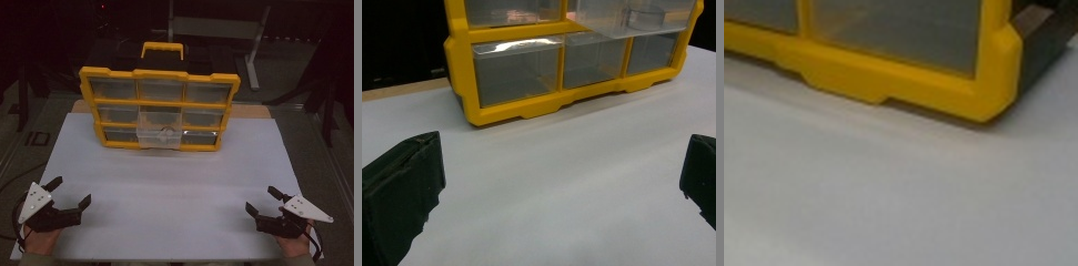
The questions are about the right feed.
distance from camera to the spot at <780, 181>? Roughly is fine.
Answer:
29 centimetres
Quick one: the spot at <1060, 39> nearer the lens than the spot at <1062, 197>? Write 1 for yes and 0 for no.
Answer:
0
Tell me the depth offset from the spot at <866, 261> to the spot at <730, 117>. Roughly is fine.
Answer:
11 centimetres
